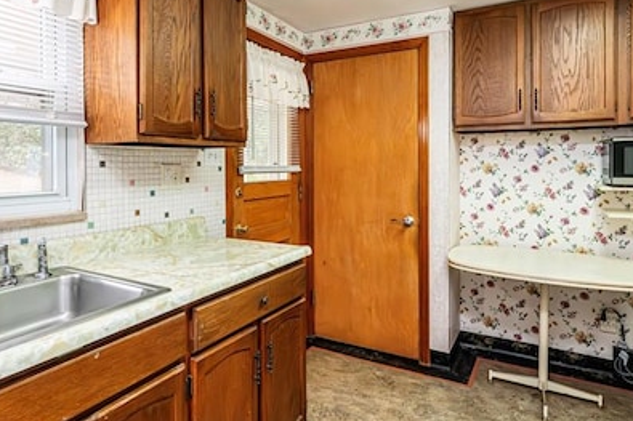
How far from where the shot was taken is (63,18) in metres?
1.49

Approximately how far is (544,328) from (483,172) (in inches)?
42.2

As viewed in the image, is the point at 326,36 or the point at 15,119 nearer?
the point at 15,119

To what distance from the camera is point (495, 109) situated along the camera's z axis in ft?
8.66

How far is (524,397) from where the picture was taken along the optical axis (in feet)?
8.32

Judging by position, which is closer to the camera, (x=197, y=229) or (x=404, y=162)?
(x=197, y=229)

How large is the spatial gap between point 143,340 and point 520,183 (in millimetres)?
2579

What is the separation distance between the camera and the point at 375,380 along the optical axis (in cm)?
273

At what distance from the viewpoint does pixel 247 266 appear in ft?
5.23

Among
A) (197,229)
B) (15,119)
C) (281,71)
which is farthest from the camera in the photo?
(281,71)

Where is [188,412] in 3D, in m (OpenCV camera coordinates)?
(-0.40, 0.63, 1.35)

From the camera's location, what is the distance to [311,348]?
3.18m

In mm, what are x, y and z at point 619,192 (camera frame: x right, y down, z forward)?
(1813, -116, 2680)

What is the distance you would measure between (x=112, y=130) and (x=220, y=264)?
642 mm

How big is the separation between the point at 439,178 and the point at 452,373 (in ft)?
4.04

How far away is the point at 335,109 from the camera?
307 centimetres

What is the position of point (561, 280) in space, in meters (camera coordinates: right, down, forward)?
(1.19, 0.34, 2.19)

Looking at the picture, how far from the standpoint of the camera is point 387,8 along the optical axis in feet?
8.72

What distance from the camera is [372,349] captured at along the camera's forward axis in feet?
10.1

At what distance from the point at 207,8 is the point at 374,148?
156 cm

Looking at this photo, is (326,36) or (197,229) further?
(326,36)

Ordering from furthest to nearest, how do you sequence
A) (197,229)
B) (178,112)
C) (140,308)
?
(197,229) > (178,112) > (140,308)

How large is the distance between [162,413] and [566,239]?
2598 mm
